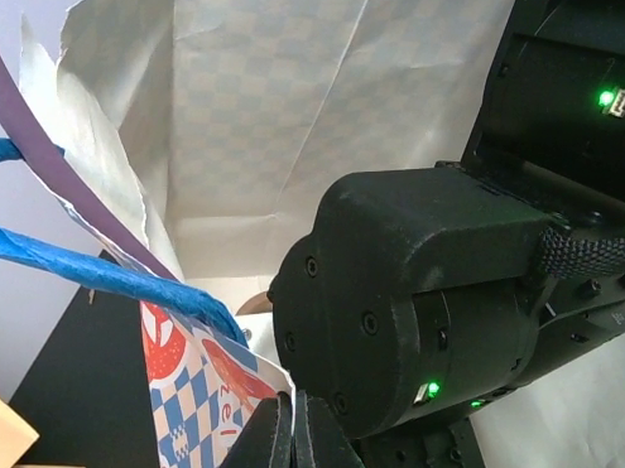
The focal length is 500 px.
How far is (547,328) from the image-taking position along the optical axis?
15.4cm

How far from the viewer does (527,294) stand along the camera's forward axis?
0.137 metres

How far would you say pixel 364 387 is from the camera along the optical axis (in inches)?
4.84

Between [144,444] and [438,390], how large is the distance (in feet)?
1.426

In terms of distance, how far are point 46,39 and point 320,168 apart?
57.3cm

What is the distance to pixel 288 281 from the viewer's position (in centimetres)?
14.9

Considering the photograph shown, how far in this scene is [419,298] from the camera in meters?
0.117

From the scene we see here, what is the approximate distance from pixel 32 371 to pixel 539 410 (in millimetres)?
605

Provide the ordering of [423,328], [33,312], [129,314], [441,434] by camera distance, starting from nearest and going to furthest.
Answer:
1. [423,328]
2. [441,434]
3. [129,314]
4. [33,312]

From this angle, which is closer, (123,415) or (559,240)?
(559,240)

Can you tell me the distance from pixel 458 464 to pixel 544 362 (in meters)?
0.088

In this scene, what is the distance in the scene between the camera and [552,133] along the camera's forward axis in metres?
0.153

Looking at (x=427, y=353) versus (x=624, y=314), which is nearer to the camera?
(x=427, y=353)

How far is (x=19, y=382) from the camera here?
0.638 m

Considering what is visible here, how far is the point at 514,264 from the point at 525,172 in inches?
1.91

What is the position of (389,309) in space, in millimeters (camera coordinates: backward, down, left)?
(-113, 17, -17)

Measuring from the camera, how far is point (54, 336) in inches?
25.24

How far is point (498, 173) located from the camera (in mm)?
161

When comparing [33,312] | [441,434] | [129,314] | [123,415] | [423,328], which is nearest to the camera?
[423,328]

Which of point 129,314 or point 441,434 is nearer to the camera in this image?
point 441,434

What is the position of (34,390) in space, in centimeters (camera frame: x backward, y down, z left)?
(-59.3, 19.6, 34.7)

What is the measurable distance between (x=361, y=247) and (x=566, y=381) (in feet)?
0.700

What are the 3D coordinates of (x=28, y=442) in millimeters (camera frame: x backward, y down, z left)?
(-478, 211, 288)
